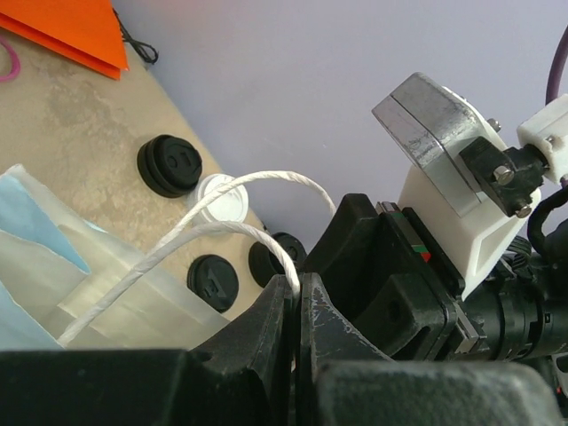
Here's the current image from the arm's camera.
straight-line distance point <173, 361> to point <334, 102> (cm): 59.1
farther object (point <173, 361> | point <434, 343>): point <434, 343>
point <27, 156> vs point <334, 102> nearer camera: point <27, 156>
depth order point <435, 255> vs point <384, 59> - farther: point <384, 59>
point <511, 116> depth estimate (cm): 50.5
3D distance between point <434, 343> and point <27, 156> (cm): 46.1
